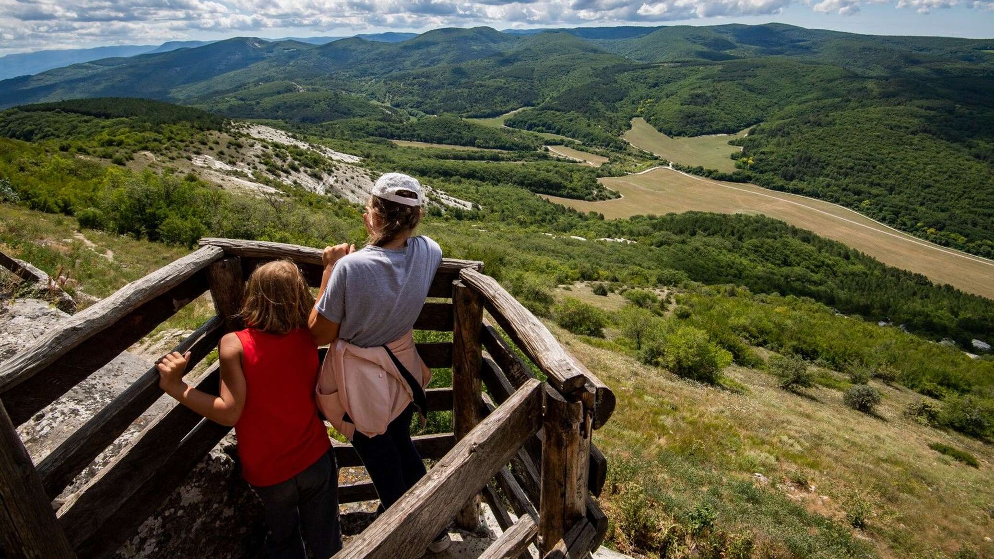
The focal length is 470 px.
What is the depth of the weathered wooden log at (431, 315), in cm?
344.9
